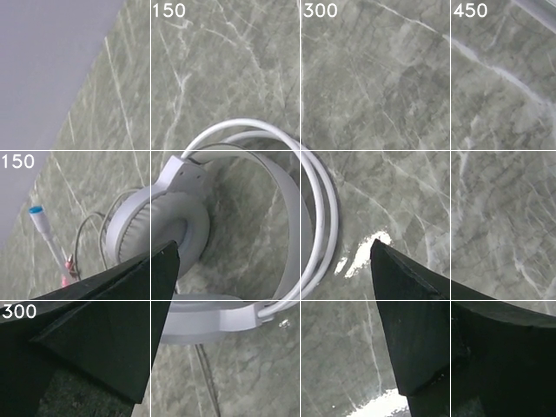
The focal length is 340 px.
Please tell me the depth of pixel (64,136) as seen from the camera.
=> 58.4 cm
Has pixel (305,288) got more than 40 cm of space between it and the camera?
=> No
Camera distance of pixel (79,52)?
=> 51.1 cm
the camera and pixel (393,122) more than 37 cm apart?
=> No
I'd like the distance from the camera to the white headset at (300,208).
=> 30.2 cm
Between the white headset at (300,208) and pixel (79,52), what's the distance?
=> 45.1 cm
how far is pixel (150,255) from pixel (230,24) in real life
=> 32.4 cm
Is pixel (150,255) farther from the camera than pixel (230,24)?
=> No
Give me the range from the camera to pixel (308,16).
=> 31.2 cm
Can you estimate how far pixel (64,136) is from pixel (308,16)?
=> 48.8 cm
